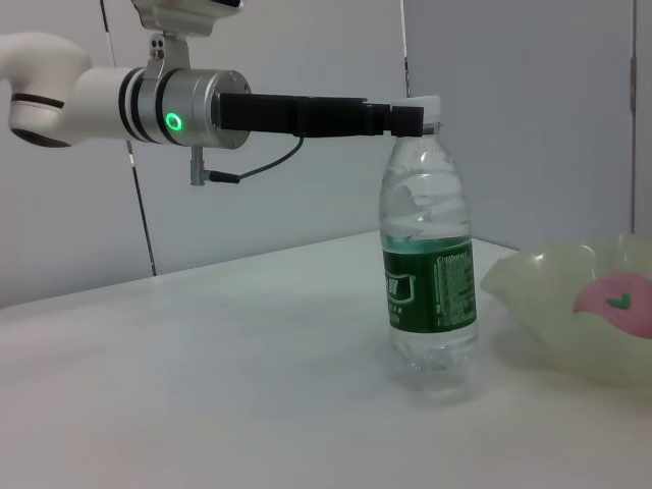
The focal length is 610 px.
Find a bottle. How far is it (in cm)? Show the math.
Pixel: (424, 209)
Edges: (412, 98), (440, 390)
Apparent span = √((440 - 412)² + (390 - 98)²) = 293 px
True span ≈ 20.3 cm
Distance from the camera = focal length · true span / apparent span = 610 · 20.3 / 293 = 42.3 cm
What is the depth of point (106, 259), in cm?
79.5
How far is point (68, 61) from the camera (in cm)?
46.2
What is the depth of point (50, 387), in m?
0.505
